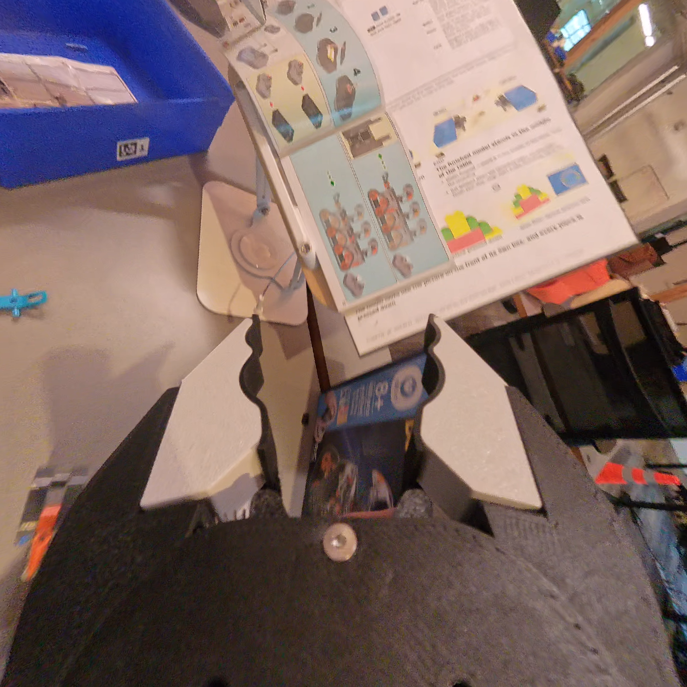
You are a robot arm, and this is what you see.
I'd like the distance from the camera to the spot at [65, 406]. Report lengths in centimetres. -> 28.0
I'd like the distance from the camera to the spot at [291, 402]. Report lengths in centimetres. -> 42.1
I'd like the distance from the camera to the spot at [310, 622]. Report lengths in centimetres. -> 4.1
